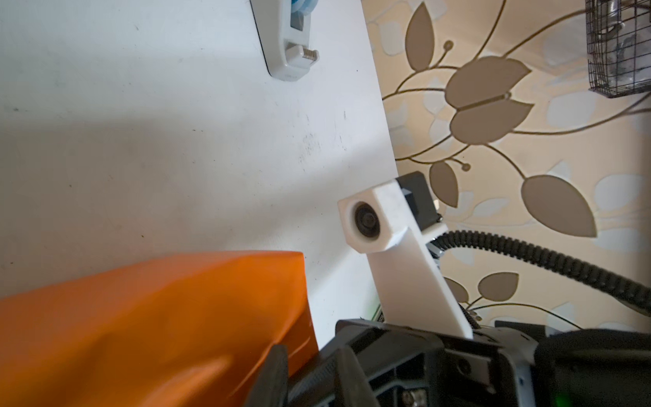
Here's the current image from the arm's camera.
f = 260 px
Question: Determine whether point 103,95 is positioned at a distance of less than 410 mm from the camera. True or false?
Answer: true

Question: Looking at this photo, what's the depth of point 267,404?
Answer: Roughly 64 mm from the viewpoint.

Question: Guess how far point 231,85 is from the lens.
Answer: Estimated at 255 mm.

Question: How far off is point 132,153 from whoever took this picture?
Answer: Point 132,153 sits about 179 mm away.

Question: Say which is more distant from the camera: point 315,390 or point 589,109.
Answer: I think point 589,109.

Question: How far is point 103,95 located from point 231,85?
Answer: It comes to 110 mm.

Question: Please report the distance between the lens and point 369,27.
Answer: It's about 587 mm away.

